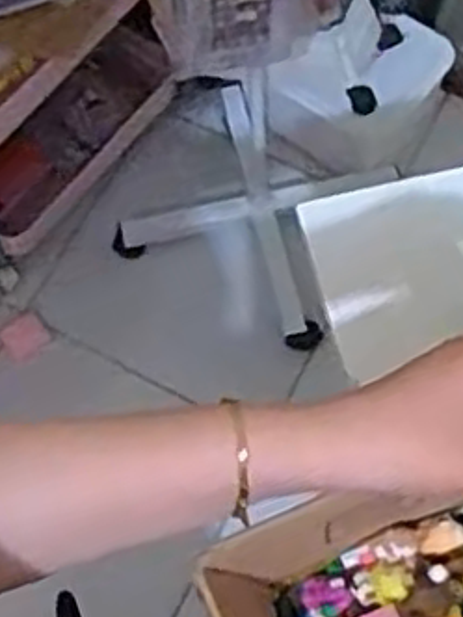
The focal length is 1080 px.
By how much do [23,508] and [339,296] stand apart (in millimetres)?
426

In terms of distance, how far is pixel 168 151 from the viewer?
163.9cm

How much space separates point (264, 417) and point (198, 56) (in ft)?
2.139

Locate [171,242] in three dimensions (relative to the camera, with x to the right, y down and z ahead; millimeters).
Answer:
(-85, -95, 1533)

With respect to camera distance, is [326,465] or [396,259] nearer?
[326,465]

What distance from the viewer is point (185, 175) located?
5.374 ft

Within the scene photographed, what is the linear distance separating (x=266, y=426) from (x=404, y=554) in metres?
0.205

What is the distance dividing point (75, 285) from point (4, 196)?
0.611ft

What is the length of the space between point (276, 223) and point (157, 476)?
3.572 feet

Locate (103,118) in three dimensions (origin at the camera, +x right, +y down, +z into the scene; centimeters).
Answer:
(-18.1, -26.9, 149.8)

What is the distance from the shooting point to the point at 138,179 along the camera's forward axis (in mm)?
1596

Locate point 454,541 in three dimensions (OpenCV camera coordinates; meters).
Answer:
(0.124, 0.129, 0.629)

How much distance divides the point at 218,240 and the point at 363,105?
0.277 m

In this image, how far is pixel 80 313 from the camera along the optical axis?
1.532 metres

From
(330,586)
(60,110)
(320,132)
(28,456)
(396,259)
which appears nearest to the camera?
(28,456)

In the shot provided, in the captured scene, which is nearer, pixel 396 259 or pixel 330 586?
pixel 330 586

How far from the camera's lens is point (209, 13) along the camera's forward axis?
0.981 m

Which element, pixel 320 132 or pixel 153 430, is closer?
pixel 153 430

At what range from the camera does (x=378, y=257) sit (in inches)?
32.75

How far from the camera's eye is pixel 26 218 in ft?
4.770

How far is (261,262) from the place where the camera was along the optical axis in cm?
152.2

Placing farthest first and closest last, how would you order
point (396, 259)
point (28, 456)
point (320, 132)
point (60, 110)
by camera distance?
1. point (320, 132)
2. point (60, 110)
3. point (396, 259)
4. point (28, 456)

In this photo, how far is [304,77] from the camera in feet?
4.517
